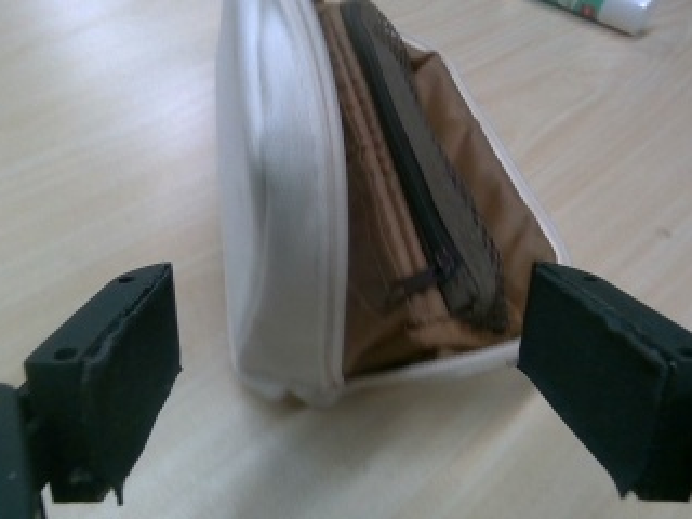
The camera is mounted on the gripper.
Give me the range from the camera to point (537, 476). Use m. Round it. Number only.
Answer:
0.16
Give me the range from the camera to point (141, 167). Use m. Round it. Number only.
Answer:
0.23
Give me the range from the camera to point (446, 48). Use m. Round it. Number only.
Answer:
0.31
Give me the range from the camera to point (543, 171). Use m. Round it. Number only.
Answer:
0.25
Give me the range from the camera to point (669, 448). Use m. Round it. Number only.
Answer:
0.07
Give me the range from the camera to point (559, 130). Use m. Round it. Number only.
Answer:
0.27
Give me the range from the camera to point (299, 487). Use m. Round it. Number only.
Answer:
0.15
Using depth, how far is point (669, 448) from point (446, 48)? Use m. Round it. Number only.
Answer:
0.30
